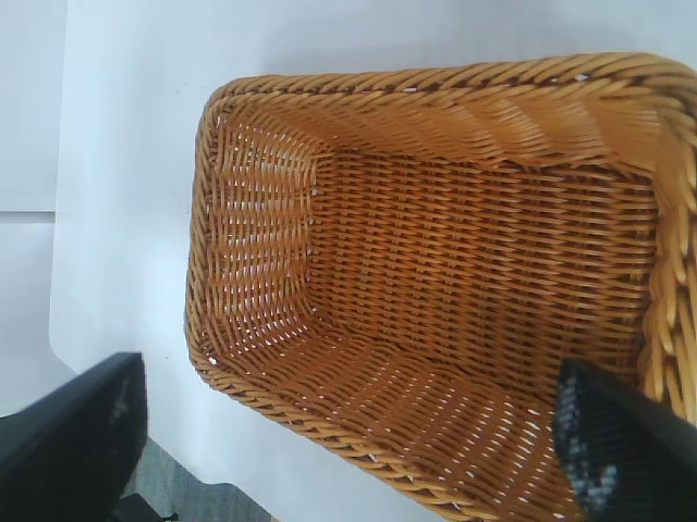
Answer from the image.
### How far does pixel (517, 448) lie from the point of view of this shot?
~27.3 centimetres

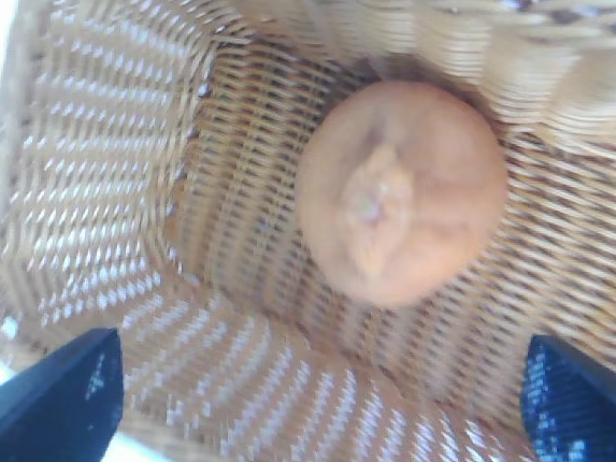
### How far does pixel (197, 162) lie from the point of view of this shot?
~26.5 centimetres

